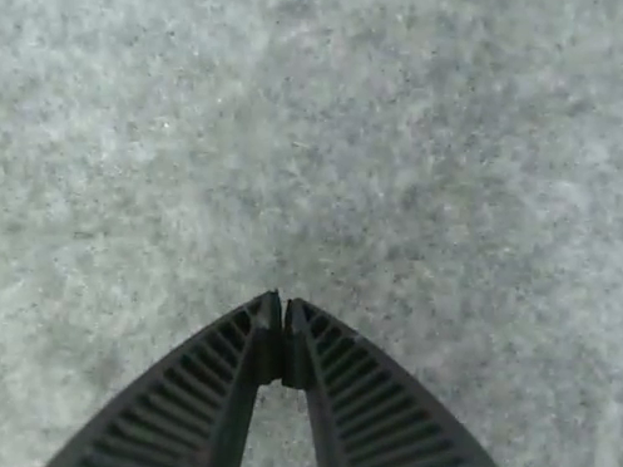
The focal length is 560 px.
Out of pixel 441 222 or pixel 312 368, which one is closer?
pixel 312 368

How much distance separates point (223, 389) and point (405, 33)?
9.6 cm

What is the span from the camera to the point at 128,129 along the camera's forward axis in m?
0.141

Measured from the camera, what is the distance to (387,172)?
0.139m

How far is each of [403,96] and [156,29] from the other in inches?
2.53

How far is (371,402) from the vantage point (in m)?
0.096

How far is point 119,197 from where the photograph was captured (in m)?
0.140

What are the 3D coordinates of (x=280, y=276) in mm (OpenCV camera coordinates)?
(-8, 10, 137)

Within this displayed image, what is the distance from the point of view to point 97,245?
0.456 feet

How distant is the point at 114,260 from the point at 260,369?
4.8 cm

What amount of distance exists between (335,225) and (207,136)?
0.127ft

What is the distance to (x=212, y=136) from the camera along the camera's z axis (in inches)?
5.53

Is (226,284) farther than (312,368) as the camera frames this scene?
Yes

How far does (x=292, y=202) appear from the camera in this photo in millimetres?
139

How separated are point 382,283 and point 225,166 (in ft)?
0.158

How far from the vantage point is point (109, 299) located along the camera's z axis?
0.453 ft

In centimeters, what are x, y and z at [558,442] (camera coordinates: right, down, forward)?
(5.9, 5.0, 13.4)

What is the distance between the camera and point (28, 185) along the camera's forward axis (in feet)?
0.461

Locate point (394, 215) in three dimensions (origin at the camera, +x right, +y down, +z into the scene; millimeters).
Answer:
(20, -4, 138)

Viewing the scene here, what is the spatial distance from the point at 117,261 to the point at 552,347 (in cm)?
10.7

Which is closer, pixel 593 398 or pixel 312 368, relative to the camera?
pixel 312 368
